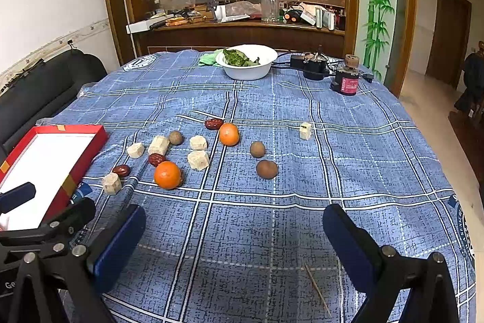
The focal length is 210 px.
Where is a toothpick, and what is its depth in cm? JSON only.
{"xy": [306, 267], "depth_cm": 15.4}
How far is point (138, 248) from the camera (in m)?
0.18
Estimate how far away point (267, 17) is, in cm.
72.3
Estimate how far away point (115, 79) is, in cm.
53.5
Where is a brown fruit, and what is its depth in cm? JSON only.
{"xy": [267, 168], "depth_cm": 23.2}
